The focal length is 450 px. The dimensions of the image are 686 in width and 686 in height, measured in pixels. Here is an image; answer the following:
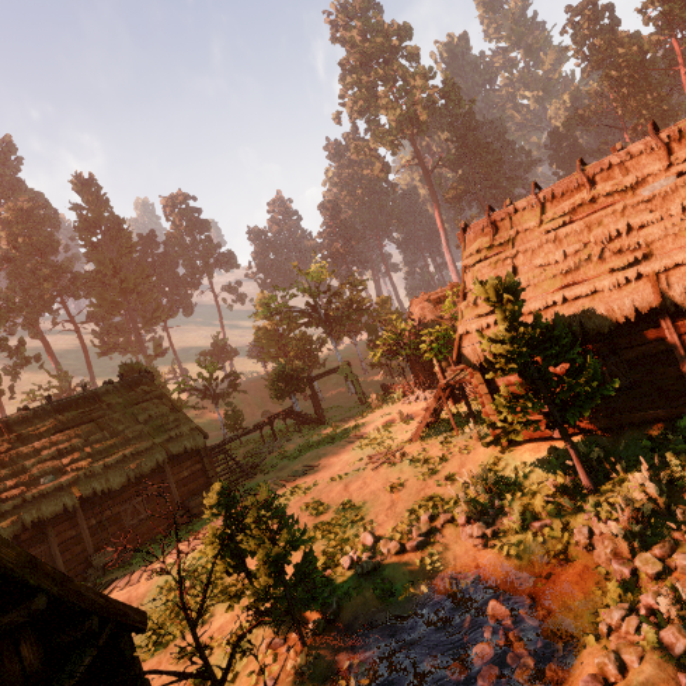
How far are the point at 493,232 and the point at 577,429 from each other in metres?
7.75

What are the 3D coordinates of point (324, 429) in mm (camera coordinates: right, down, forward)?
(-1217, 5827, 31740)

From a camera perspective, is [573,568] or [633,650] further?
[573,568]

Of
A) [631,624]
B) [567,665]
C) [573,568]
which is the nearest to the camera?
[631,624]

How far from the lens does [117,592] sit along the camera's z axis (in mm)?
17019

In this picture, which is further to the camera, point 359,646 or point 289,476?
point 289,476

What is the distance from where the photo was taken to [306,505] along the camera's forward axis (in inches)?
712

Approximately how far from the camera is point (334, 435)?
92.6 ft

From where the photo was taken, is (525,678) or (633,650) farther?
(525,678)

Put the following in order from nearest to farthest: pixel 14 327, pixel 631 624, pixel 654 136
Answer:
pixel 631 624 → pixel 654 136 → pixel 14 327

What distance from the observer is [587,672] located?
25.3ft

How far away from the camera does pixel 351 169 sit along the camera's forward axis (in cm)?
7534

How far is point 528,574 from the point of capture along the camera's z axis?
1115 centimetres

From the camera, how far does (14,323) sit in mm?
53447

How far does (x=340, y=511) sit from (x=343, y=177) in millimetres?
69939

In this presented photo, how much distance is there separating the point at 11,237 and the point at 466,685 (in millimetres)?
63916

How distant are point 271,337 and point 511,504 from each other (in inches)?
1719

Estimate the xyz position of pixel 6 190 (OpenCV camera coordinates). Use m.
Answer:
(-44.71, -20.58, 59.23)

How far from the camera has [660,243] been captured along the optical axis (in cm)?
1198

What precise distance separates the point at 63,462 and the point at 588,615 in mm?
20929

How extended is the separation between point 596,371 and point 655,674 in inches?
237

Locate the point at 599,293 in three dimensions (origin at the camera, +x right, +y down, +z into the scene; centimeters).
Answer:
(740, -146, 1264)

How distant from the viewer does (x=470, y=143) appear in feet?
217
